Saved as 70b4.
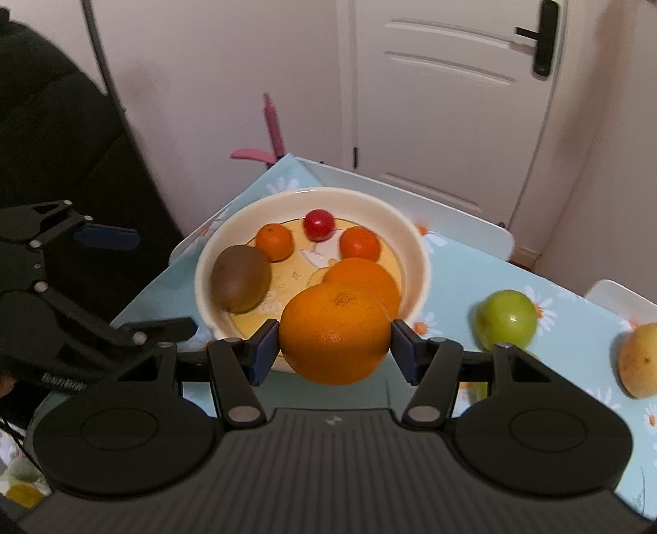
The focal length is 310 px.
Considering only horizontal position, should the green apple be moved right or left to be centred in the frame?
left
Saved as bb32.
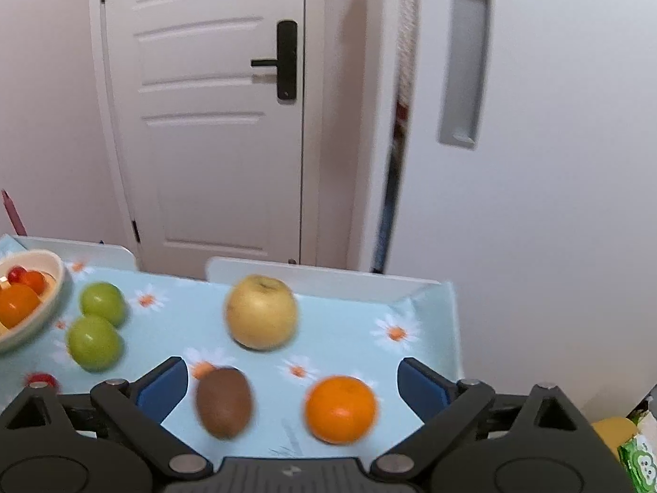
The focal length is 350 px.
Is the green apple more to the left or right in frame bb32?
left
